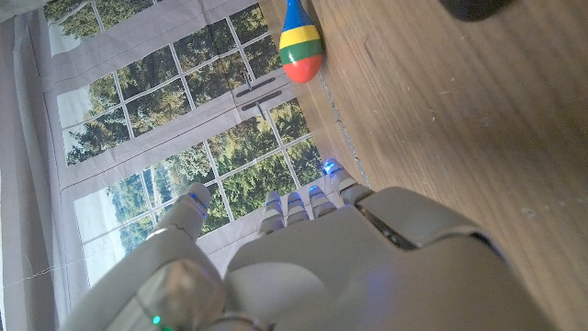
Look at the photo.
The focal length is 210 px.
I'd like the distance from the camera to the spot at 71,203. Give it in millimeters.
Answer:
585
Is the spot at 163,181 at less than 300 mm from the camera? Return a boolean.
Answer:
false
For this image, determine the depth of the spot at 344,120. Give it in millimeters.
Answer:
302
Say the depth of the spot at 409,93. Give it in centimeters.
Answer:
15.2
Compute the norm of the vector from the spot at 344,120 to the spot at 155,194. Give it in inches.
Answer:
21.6
